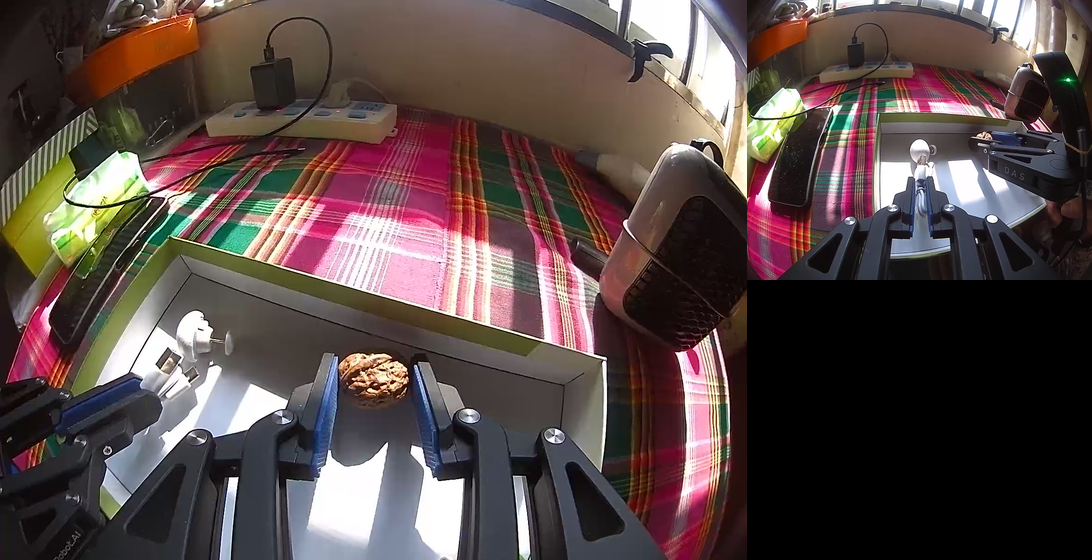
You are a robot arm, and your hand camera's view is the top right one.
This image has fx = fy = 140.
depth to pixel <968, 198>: 13.5 cm.
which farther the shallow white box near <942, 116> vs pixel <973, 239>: The shallow white box near <942, 116>.
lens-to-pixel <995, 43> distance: 39.7 cm.
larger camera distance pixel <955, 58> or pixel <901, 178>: Pixel <955, 58>.
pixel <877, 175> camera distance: 12.7 cm.
